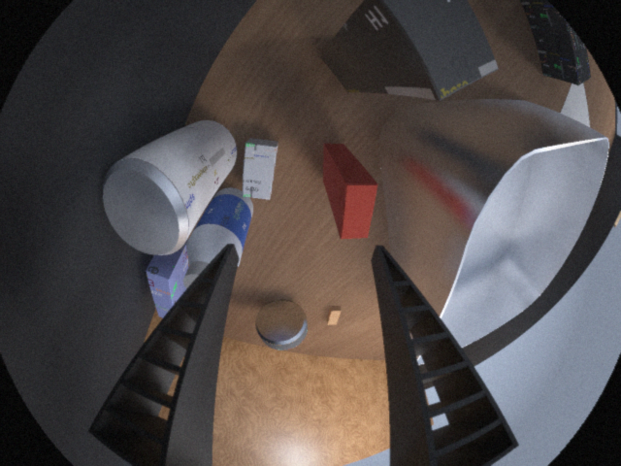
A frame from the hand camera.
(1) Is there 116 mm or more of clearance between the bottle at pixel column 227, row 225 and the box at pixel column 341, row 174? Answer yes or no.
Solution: No
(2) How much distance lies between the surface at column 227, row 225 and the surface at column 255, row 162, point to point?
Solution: 62 mm
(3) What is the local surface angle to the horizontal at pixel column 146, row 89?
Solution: 90 degrees
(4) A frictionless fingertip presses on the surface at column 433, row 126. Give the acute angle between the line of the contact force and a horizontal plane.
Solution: 0 degrees
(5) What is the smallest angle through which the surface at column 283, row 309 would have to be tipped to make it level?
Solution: 90 degrees
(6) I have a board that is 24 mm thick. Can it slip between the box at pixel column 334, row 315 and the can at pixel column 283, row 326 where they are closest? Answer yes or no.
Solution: Yes
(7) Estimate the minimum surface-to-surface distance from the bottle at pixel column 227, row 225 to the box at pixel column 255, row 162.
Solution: 6 mm
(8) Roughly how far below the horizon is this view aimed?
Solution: 52 degrees
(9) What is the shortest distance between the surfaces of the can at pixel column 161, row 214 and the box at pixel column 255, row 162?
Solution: 11 mm
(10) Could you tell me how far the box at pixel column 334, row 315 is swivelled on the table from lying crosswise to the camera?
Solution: 87 degrees
